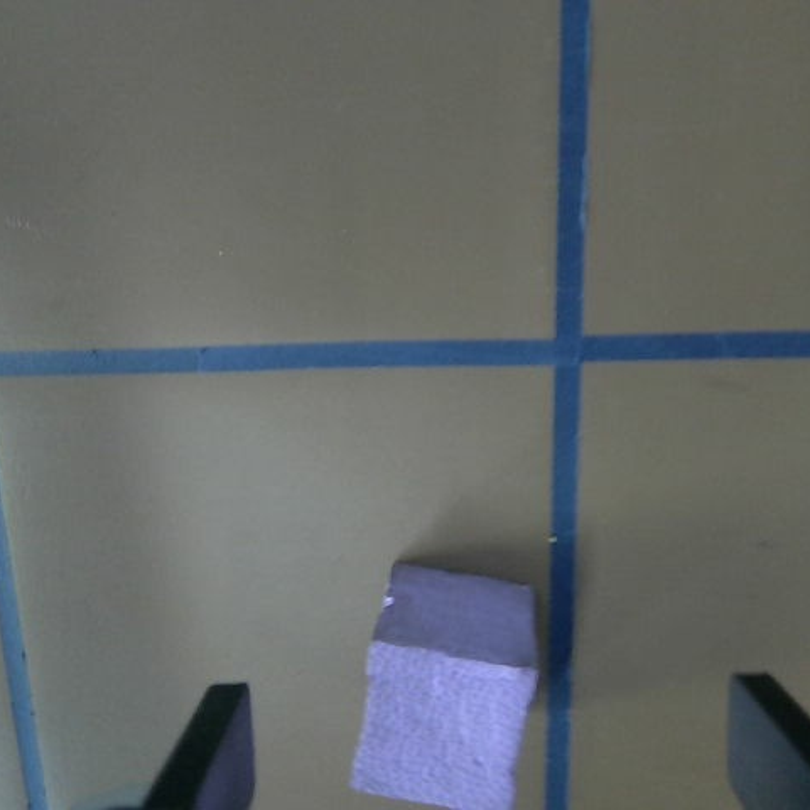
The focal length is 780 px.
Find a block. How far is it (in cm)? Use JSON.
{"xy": [449, 701], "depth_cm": 27.6}
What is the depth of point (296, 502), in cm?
33.2
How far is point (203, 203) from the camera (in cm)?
30.8
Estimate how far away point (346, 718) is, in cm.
35.4
